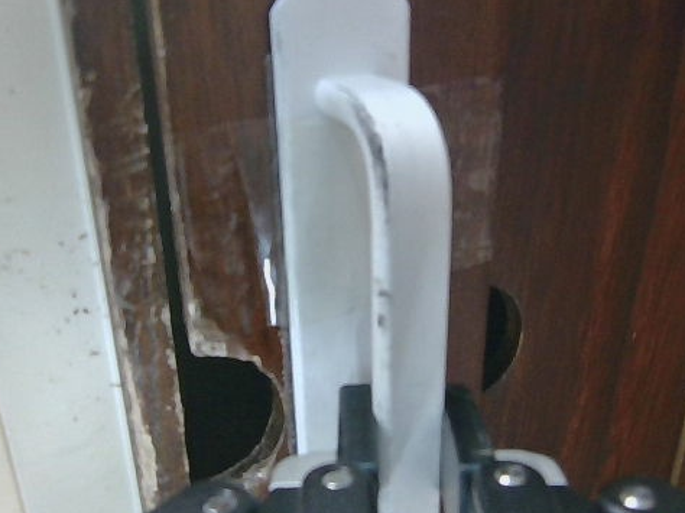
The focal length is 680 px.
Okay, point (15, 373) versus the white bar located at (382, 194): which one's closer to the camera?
the white bar located at (382, 194)

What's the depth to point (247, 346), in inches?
6.2 in

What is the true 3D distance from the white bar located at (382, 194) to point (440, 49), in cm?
4.9 cm

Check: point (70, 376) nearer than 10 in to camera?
yep

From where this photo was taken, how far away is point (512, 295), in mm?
193 mm

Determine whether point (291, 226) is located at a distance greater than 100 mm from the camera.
yep

